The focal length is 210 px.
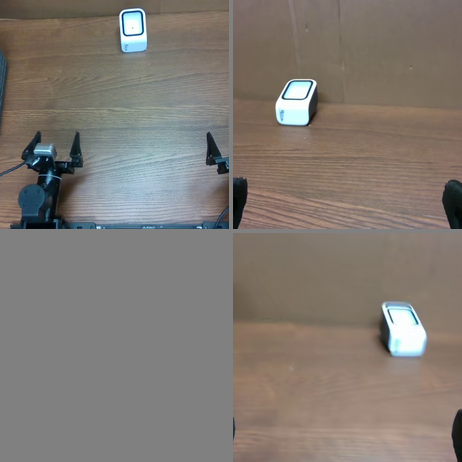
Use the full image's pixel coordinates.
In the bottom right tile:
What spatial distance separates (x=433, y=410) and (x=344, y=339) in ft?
0.93

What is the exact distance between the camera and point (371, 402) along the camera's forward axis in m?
0.36

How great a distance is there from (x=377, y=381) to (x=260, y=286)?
412 millimetres

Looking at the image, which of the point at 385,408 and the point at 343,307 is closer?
the point at 385,408

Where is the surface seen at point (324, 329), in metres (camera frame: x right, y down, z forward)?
(-0.068, -0.052, 0.597)

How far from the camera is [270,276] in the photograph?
554 mm

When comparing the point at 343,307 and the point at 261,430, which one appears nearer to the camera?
the point at 261,430

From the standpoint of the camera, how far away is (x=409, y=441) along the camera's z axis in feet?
0.98

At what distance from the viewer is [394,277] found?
0.58 meters

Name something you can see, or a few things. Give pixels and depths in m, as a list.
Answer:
- scanner (403,328): 0.494 m

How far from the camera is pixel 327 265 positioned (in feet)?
1.82

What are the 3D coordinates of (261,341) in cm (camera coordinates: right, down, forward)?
(-21.1, -1.5, 49.7)

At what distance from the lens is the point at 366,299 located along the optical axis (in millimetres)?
606

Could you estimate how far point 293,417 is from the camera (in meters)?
0.31

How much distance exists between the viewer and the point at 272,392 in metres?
0.35

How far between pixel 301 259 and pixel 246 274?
15.5 centimetres

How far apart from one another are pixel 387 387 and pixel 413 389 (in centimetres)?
5.1

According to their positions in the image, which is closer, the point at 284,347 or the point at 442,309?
the point at 284,347
